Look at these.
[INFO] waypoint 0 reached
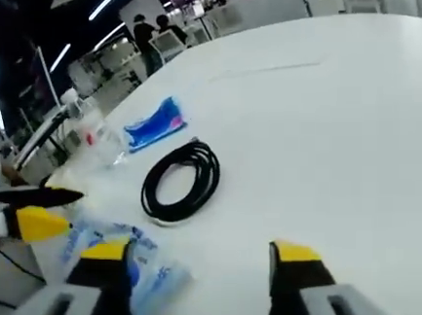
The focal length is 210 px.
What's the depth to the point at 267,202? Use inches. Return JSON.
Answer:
{"value_in": 7.5}
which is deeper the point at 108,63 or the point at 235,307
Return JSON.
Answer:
{"value": "point at 108,63"}
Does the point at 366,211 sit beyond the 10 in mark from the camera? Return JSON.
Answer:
{"value": false}
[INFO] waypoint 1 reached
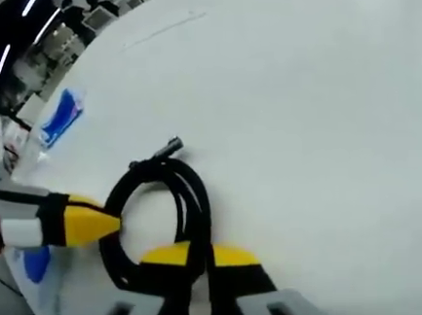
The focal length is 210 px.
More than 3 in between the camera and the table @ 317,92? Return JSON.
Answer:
{"value": true}
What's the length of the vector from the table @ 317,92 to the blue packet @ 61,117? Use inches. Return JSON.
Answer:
{"value_in": 17.7}
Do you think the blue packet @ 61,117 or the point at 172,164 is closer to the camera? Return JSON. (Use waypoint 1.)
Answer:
{"value": "point at 172,164"}
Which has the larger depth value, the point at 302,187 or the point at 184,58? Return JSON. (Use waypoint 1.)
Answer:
{"value": "point at 184,58"}
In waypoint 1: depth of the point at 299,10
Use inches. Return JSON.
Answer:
{"value_in": 8.4}
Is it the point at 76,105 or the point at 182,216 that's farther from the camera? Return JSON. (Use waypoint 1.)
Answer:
{"value": "point at 76,105"}
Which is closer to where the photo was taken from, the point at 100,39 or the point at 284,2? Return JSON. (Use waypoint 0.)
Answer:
{"value": "point at 284,2"}
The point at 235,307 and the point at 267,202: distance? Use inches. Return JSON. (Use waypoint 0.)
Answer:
{"value_in": 4.1}
